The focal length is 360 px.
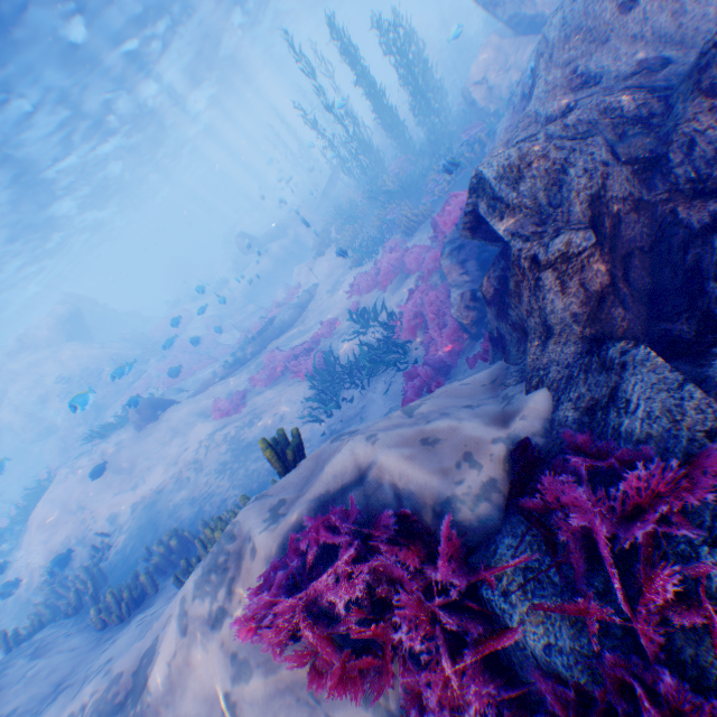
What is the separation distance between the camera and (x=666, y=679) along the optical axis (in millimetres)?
1741

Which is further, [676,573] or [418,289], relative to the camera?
[418,289]

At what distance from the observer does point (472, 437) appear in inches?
137

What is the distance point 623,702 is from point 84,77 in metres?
23.5

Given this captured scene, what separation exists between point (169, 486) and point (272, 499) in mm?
9647

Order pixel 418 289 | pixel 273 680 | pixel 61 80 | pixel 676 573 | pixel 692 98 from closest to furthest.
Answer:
pixel 676 573 < pixel 273 680 < pixel 692 98 < pixel 418 289 < pixel 61 80

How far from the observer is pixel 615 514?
2.24 meters

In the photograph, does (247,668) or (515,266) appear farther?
(515,266)

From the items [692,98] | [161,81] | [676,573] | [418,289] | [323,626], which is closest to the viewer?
[676,573]

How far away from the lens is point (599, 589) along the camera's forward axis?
2.23 m

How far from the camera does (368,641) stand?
9.66ft

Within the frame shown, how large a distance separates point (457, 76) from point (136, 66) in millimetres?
21231

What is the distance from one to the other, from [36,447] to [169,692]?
35.0 m

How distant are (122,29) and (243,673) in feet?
72.1

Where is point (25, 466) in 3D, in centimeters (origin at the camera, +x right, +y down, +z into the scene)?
(-2449, 794, 2634)

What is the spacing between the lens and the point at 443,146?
15.6 metres

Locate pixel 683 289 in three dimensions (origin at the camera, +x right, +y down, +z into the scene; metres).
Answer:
(3.20, -0.68, 3.52)

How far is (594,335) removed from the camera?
142 inches

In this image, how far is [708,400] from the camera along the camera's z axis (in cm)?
239

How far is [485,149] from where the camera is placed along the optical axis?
11.5m

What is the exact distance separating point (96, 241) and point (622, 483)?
5667cm

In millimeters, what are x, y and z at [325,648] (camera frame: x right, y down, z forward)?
(-230, 2016, 2496)

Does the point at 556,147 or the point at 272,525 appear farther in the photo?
the point at 556,147
